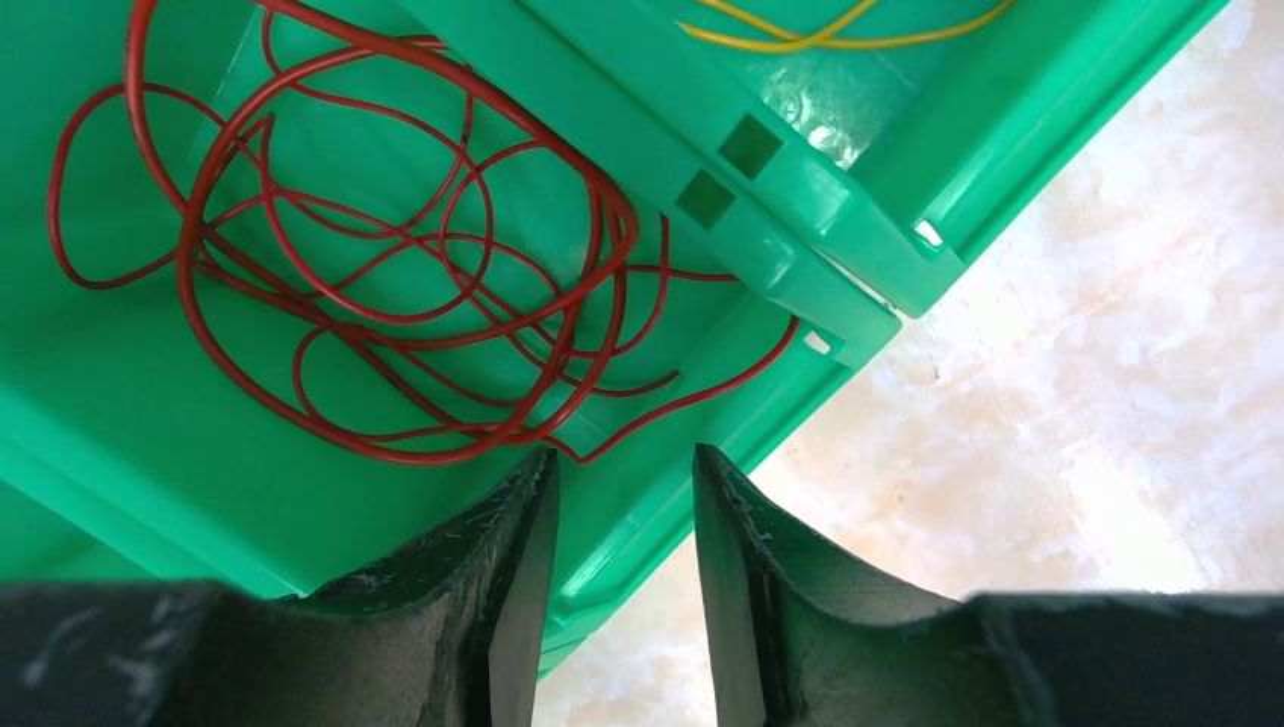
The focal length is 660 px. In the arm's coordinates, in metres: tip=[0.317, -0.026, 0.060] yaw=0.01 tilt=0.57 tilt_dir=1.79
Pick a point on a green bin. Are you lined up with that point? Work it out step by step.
Green bin: at (121, 424)
Going straight down, the gripper lands at: (640, 413)
Error right in the image: about -0.099 m
Error up in the image: about 0.013 m
Image right, in the arm's axes = (cos(yaw), sin(yaw)) = (cos(0.01), sin(0.01)) = (1.000, 0.010)
Image up, in the arm's axes = (-sin(yaw), cos(yaw)) = (-0.010, 1.000)
Move = error right * image right + error up * image up = -0.099 * (1.000, 0.010) + 0.013 * (-0.010, 1.000) = (-0.099, 0.012) m
New position = tip + move = (0.317, -0.026) + (-0.099, 0.012) = (0.218, -0.014) m
Distance to move = sqrt((-0.099)^2 + 0.012^2) = 0.100 m
Lined up (within 0.02 m)? 0.100 >= 0.02, so no
